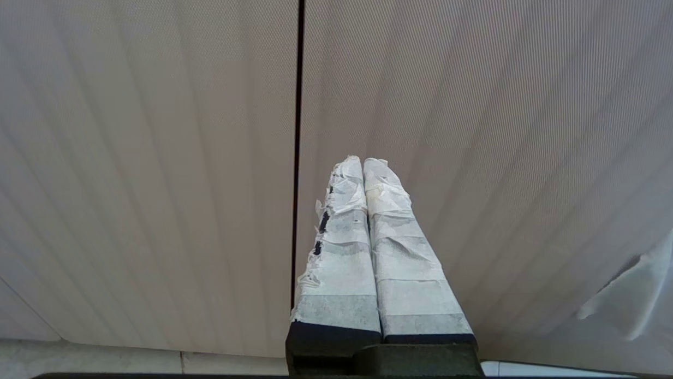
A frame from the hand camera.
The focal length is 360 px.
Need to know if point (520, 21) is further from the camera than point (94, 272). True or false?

False.

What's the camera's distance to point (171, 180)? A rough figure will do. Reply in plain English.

Point (171, 180) is at a depth of 50 cm.

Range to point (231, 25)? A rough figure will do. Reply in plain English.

The distance from the camera to point (231, 25) is 38 cm.

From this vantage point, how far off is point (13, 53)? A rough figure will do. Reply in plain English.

The camera sees point (13, 53) at a depth of 39 cm.

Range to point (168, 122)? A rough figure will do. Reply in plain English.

From the viewpoint of this photo, point (168, 122) is 44 cm away.

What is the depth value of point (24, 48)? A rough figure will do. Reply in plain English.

Measured from the camera, point (24, 48) is 39 cm away.

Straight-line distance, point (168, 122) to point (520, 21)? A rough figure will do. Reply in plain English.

The estimated distance from point (520, 21) to point (168, 122) is 43 cm.

